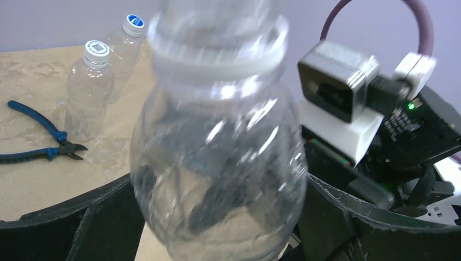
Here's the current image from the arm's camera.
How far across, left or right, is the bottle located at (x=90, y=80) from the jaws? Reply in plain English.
The TCP must translate sideways to align with the bottle located at (x=90, y=80), by 19.9 cm to the left.
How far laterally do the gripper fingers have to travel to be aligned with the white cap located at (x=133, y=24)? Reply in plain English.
Measured sideways from the fingers, the position of the white cap located at (x=133, y=24) is 16.1 cm to the left.
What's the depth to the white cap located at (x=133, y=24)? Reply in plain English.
The camera is separated from the white cap located at (x=133, y=24) by 39.1 cm.
